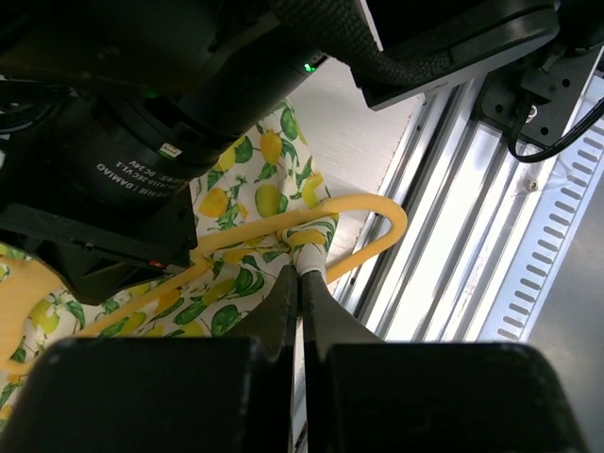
The camera's distance to point column 575, row 262 comes out to 29 cm.
The estimated distance from point column 494, row 254 to point column 235, row 359 is 30 cm.
The z-distance from the camera to point column 494, row 254 is 29 cm.
